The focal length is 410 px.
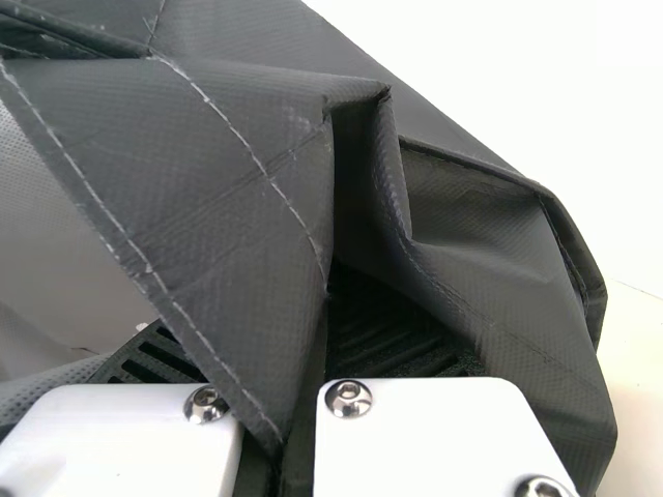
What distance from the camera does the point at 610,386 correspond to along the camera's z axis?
275mm

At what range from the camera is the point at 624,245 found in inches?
11.23

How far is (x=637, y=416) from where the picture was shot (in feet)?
0.851

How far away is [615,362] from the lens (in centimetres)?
28.3

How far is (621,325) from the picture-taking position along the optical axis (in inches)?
11.61

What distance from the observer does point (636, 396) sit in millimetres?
266
